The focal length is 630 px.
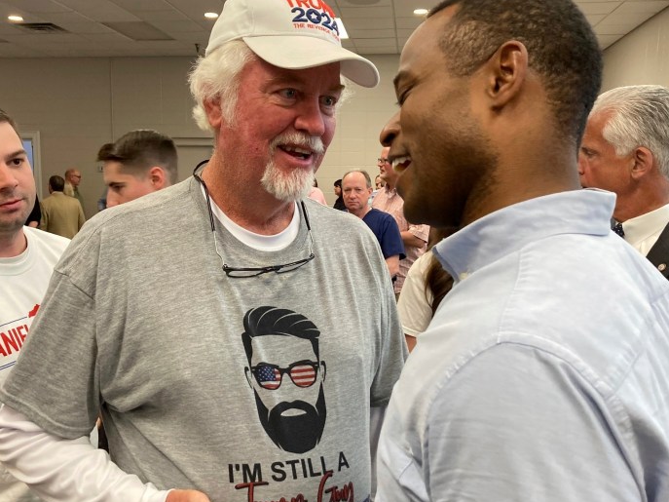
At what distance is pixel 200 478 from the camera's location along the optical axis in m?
1.06

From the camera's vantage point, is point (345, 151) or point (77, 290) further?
point (345, 151)

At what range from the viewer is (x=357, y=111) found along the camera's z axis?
1023 centimetres

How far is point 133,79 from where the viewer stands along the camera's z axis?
10.6 metres

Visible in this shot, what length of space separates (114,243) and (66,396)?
275mm

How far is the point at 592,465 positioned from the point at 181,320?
73 cm

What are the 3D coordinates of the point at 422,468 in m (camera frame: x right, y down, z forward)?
(0.09, 0.23, 0.65)

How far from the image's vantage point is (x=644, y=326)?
2.08ft

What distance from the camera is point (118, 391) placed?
110 cm

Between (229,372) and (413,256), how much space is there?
383 centimetres

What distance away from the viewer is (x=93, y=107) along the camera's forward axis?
1069 centimetres

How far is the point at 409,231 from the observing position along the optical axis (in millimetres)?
4772

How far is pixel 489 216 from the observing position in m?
0.70

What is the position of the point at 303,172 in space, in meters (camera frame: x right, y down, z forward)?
(-0.06, -0.15, 1.24)

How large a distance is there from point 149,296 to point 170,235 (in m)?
0.13

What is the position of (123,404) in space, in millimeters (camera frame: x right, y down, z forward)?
(-372, 269, 1096)

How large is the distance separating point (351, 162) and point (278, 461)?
9512 mm

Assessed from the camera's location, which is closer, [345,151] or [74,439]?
[74,439]

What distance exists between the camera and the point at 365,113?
1024cm

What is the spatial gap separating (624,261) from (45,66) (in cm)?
1170

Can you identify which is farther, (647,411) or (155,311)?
(155,311)

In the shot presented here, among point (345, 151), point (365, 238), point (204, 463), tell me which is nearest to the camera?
point (204, 463)

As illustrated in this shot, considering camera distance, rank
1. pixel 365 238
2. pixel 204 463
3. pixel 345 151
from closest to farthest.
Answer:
pixel 204 463
pixel 365 238
pixel 345 151
